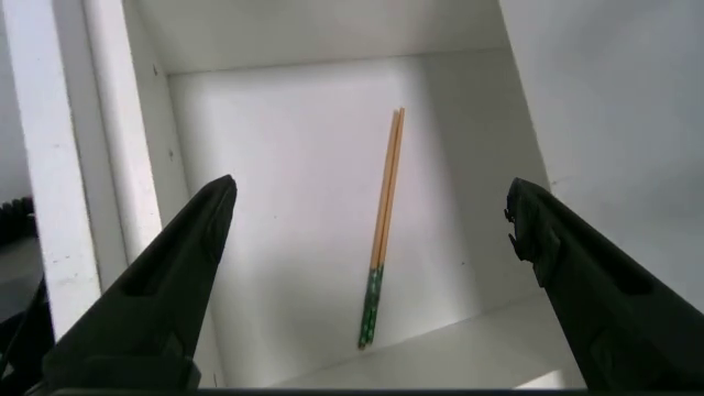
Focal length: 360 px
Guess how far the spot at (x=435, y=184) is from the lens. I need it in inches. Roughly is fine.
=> 15 in from the camera.
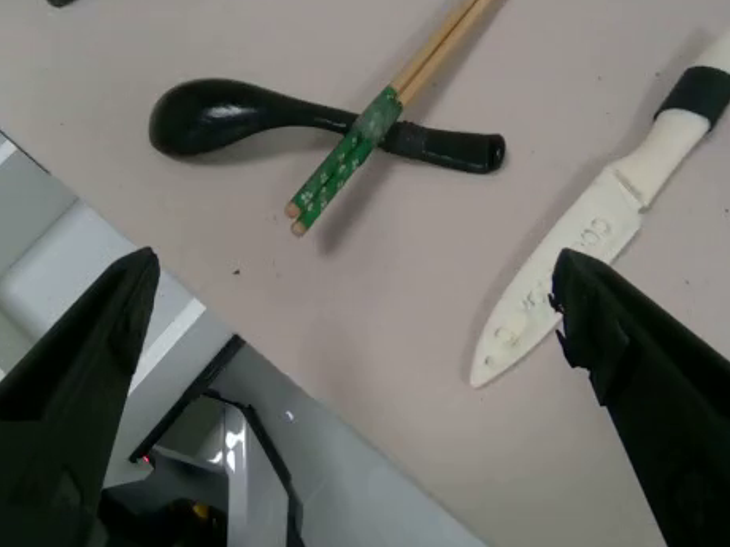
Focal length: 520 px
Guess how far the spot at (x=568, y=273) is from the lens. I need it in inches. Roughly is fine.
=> 5 in from the camera.
